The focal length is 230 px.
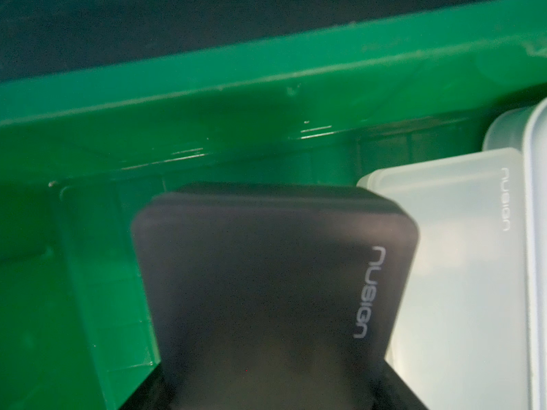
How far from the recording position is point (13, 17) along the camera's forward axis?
0.400 ft

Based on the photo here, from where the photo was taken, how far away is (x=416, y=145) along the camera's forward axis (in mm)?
125

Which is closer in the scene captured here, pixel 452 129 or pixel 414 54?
pixel 414 54

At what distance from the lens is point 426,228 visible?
0.107 metres

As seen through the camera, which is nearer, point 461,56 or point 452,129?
point 461,56

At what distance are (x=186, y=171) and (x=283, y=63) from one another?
3.28 inches

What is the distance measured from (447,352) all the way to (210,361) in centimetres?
12.2

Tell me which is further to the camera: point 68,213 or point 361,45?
point 68,213

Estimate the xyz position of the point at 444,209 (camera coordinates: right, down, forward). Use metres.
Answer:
(0.080, 0.002, 0.107)

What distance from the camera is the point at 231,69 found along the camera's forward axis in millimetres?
62

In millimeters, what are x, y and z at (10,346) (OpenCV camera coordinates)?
(-118, 59, 103)

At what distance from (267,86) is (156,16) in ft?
0.328

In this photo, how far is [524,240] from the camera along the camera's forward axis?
105 millimetres

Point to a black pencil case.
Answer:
[264,276]

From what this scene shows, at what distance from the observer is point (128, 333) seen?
0.135 meters

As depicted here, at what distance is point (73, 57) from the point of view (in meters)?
0.124

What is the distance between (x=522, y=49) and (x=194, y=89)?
0.097m

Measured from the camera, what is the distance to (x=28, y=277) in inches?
4.45
